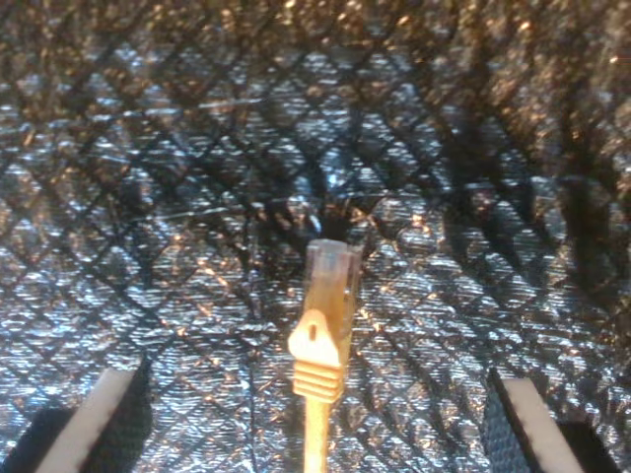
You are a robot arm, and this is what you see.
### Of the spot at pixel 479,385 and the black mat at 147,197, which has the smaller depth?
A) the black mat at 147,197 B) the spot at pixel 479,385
A)

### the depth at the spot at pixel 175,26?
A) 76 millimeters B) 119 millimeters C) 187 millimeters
B)

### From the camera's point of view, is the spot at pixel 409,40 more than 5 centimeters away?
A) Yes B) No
A)

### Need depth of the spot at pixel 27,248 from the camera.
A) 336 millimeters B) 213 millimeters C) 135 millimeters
C)

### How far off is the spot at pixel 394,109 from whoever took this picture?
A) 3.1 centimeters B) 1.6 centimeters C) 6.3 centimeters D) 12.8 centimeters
D)

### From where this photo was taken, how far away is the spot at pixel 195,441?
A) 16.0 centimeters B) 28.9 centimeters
A)

